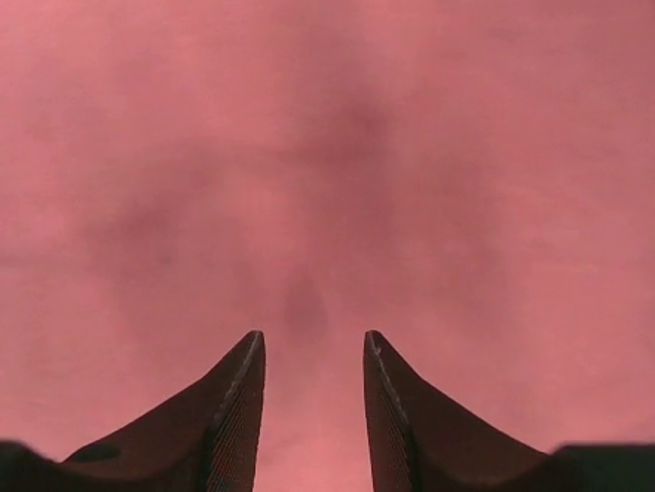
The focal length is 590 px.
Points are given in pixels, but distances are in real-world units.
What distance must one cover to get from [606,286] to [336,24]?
4.40 inches

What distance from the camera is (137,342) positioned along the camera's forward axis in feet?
0.588

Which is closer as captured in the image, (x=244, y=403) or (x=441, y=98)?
(x=244, y=403)

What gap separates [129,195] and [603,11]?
0.446 feet

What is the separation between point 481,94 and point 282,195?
6.1 centimetres

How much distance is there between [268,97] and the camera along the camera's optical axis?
6.18 inches

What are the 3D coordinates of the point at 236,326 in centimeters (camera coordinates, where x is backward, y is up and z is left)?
(-17.9, -2.5, 2.8)

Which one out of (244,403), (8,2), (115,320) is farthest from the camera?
(115,320)

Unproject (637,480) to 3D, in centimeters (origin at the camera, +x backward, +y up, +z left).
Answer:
(-3.2, -1.3, -1.8)

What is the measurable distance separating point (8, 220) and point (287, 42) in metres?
0.094

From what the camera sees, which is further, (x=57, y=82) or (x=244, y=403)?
(x=57, y=82)

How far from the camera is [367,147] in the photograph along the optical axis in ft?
0.533

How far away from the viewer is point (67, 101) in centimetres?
15.5

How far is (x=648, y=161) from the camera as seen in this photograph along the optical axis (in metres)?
0.167

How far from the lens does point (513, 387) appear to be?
0.190 metres

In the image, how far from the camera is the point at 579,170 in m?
0.167

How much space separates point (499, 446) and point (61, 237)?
5.43 inches

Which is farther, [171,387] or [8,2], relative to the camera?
[171,387]

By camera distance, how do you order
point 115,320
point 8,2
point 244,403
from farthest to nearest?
point 115,320 > point 8,2 > point 244,403

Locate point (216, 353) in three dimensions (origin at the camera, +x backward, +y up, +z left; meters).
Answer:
(-0.182, -0.034, 0.035)

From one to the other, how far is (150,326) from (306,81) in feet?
0.284

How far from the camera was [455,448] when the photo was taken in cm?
7.6

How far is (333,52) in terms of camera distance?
15.4 cm
